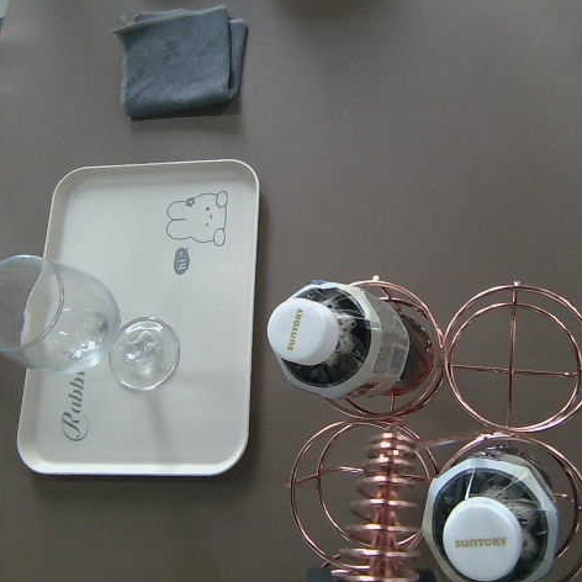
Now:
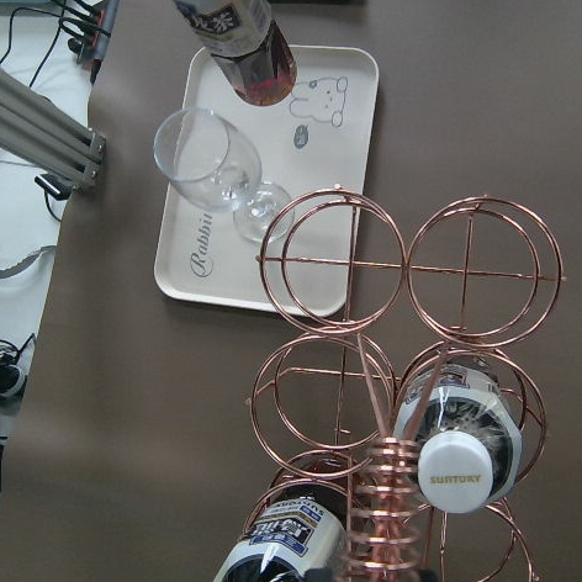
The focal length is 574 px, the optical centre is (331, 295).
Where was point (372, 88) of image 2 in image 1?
[254, 198]
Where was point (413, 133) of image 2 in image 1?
[306, 244]
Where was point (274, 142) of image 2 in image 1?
[151, 270]
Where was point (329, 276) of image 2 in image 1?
[227, 420]
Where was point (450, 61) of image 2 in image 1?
[336, 162]
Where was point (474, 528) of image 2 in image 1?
out of view
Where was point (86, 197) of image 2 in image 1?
out of view
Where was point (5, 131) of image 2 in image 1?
out of view
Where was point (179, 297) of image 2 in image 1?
[48, 471]
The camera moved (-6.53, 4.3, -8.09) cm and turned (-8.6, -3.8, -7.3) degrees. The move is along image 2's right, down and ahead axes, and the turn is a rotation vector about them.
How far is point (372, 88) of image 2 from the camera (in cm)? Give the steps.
Match in image 1: (254, 198)
Lens distortion: small
With the camera's turn undone = (254, 198) rotated by (8.6, 3.8, 7.3) degrees = (309, 100)
Disparity in x = 309 - 372 = -63 px
Pixels from centre = 309 - 331 = -22 px
Depth = (focal length · move right - pixels from centre · move ahead) / disparity = (574 · (-6.53) - (-22) · (-8.09)) / (-63) = (-3748.22 - 177.98) / (-63) = -3926.2 / (-63) = 62.3 cm
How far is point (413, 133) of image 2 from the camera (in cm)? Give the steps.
Match in image 1: (306, 244)
Lens distortion: small
With the camera's turn undone = (306, 244) rotated by (8.6, 3.8, 7.3) degrees = (356, 155)
Disparity in x = 356 - 413 = -57 px
Pixels from centre = 356 - 331 = 25 px
Depth = (focal length · move right - pixels from centre · move ahead) / disparity = (574 · (-6.53) - 25 · (-8.09)) / (-57) = (-3748.22 - (-202.25)) / (-57) = -3545.97 / (-57) = 62.2 cm
